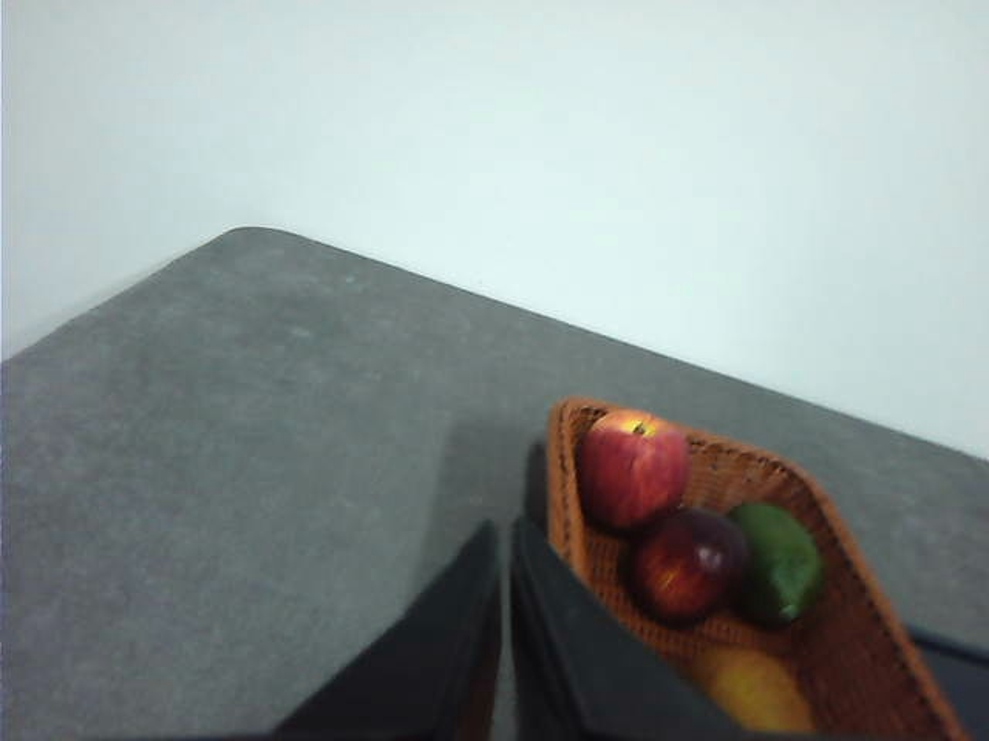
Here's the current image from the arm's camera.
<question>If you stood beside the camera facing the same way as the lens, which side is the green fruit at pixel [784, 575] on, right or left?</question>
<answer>right</answer>
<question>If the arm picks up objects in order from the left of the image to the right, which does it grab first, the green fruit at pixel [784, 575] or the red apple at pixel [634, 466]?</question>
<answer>the red apple</answer>
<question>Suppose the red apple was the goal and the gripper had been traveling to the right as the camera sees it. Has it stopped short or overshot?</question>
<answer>stopped short</answer>
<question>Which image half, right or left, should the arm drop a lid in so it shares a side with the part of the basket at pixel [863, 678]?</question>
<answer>right</answer>
